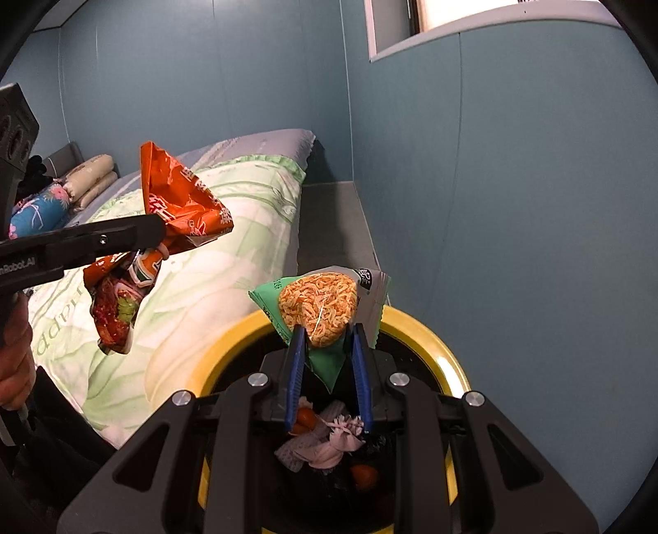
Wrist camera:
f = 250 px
### I'd like to know which is nearer the camera: the yellow-rimmed bin at (415, 325) or the green noodle packet at (319, 306). Format: JSON
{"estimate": "green noodle packet"}

### How far are the green noodle packet at (319, 306) and point (314, 135) from each other, in metres? Format: JSON
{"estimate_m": 1.716}

### Depth check: which is nearer the camera, point (407, 128) or point (314, 135)? Format: JSON
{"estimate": "point (407, 128)"}

### how far away is point (512, 353) from the camera in this shot
Report lengths in metres. Format: JSON
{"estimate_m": 0.239}

